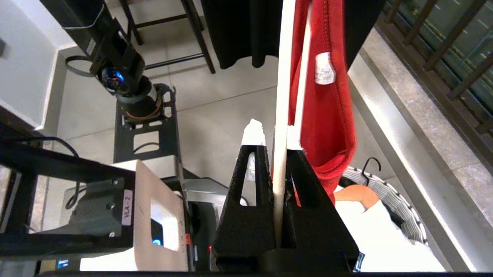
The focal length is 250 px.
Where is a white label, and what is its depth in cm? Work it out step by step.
Location: (127, 192)
Endpoints: (126, 225), (128, 189)
Size in the image = sqrt((128 - 126)^2 + (225 - 189)^2) = 36 px
True size: about 4.2 cm
Distance = focal length * true size / size in the image = 250 * 4.2 / 36 = 29.2 cm
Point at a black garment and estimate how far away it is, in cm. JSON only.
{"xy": [243, 20], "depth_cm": 59.0}
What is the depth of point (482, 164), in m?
0.668
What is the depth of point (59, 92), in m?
1.390
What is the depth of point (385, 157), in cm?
99.7
